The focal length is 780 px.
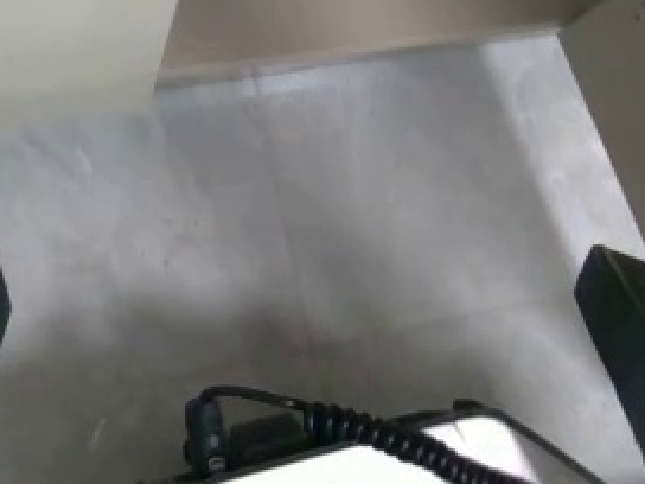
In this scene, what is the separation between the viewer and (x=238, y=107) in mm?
750

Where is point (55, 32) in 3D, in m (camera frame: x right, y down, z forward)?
(-0.151, -0.118, 0.431)

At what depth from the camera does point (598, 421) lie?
80.8cm

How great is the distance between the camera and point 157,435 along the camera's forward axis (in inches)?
26.65

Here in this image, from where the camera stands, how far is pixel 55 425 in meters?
0.651

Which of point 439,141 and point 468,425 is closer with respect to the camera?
point 468,425

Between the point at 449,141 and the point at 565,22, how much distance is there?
0.167 m

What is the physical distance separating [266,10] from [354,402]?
0.363m

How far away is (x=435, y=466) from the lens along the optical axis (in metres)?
0.482

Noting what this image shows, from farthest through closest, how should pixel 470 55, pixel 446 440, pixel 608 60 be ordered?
pixel 470 55, pixel 608 60, pixel 446 440

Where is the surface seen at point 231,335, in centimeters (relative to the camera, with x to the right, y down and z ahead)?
(-8.6, 8.8, 71.3)

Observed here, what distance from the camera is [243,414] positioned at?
50.6 centimetres

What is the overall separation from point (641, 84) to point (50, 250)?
0.509 m

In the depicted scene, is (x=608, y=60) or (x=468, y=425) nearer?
(x=468, y=425)

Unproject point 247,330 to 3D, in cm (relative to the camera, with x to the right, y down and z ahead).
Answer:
(-7.1, 8.4, 71.9)

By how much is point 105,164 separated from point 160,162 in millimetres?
51

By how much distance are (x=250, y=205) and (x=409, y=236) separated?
0.163m

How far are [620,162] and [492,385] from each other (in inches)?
9.63

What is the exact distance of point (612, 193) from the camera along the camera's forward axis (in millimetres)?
859

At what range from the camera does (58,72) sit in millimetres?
491

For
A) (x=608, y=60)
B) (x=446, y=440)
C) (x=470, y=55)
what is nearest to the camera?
(x=446, y=440)

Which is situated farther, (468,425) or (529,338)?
(529,338)

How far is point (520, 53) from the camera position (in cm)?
85.1
